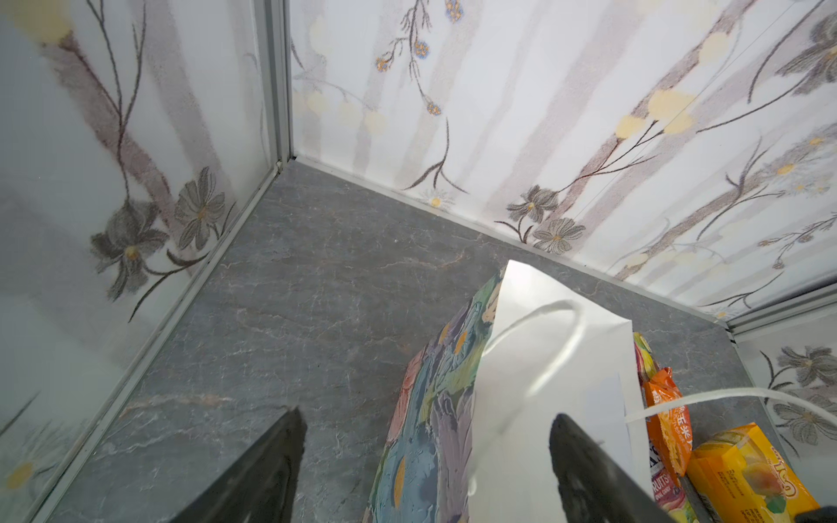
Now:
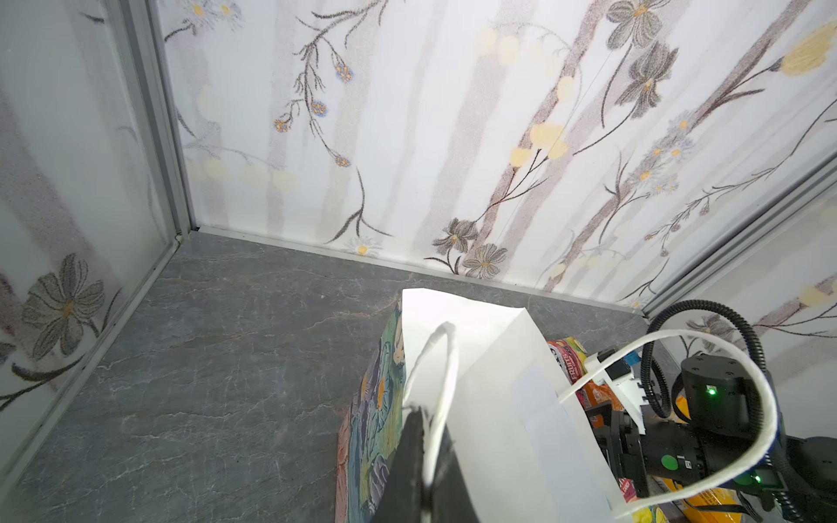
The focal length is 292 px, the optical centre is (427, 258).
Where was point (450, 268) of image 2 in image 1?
[519, 236]
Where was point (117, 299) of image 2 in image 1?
[232, 211]
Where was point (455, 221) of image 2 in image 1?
[536, 188]
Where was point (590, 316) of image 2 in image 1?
[663, 315]
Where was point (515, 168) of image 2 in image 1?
[620, 139]
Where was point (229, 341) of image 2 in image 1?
[316, 265]
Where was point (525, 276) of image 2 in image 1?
[598, 259]
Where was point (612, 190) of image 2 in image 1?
[735, 181]
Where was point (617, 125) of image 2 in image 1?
[768, 102]
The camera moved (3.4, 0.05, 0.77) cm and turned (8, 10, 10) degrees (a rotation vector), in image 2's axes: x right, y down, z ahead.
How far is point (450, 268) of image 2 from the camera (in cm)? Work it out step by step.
In image 1: (519, 236)
Lens distortion: small
Without the rotation = (519, 236) rotated by (-8, -10, -10) degrees = (464, 266)
Shift in x = 464 − 450 = 14 px
Pixels from centre = 464 − 427 = 37 px
Depth = (focal length × move right − pixels from centre × move ahead) / shift = (292 × 3.4 − 37 × 0.77) / 14 = (992.8 − 28.49) / 14 = 964.31 / 14 = 68.9 cm
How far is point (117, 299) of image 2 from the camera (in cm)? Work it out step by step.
In image 1: (232, 211)
Lens distortion: small
Without the rotation = (232, 211) rotated by (-8, -10, -10) degrees = (147, 292)
Shift in x = 147 − 117 = 30 px
Pixels from centre = 147 − 427 = -280 px
Depth = (focal length × move right − pixels from centre × move ahead) / shift = (292 × 3.4 − (-280) × 0.77) / 30 = (992.8 − (-215.6)) / 30 = 1208.4 / 30 = 40.3 cm
